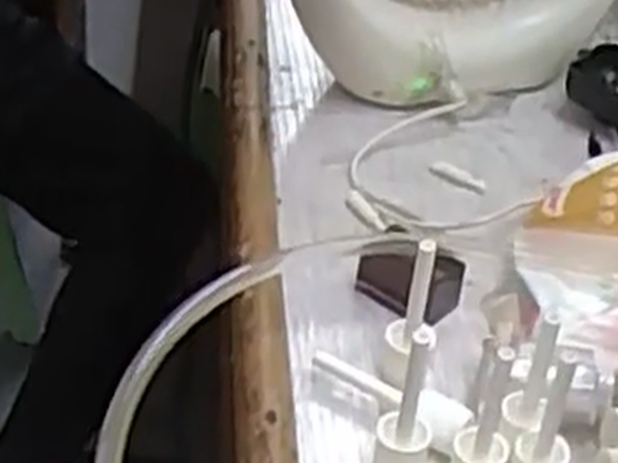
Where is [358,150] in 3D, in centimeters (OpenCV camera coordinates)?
(2.4, -3.9, 57.5)

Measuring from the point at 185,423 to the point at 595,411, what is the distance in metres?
0.703

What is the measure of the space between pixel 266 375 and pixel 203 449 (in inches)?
26.79

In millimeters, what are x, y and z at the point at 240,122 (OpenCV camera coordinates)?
(-33, -53, 582)

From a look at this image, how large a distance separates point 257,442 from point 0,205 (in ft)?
3.508

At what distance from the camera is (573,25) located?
2.071 feet

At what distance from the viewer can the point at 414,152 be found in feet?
1.944

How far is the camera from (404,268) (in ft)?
1.595

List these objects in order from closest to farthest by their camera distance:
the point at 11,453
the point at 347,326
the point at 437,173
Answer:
1. the point at 347,326
2. the point at 437,173
3. the point at 11,453

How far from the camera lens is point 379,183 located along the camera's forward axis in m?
0.562

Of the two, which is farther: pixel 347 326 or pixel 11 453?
pixel 11 453

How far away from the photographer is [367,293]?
0.501 metres

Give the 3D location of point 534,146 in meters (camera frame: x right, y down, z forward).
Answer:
(0.115, -0.043, 0.605)

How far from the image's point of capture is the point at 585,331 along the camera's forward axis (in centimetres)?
44.9

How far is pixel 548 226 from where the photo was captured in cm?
49.6

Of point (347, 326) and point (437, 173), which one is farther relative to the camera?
point (437, 173)

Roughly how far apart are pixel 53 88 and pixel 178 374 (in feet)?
0.899

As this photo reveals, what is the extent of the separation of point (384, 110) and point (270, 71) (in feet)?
0.222

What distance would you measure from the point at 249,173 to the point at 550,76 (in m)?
0.188

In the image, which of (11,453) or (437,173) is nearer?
(437,173)

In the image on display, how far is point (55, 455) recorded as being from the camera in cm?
121.0

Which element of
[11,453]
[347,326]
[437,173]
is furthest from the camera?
[11,453]

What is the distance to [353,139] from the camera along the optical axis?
584 mm
